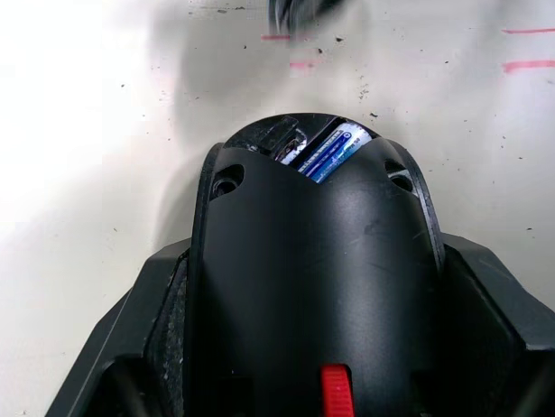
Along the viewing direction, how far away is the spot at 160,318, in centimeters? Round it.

6 centimeters

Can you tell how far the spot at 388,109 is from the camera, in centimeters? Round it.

13 centimeters

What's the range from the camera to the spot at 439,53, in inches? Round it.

5 inches

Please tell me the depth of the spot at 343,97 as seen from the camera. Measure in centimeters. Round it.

13 centimeters

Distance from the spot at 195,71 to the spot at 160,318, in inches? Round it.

4 inches

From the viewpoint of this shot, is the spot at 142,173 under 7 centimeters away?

no

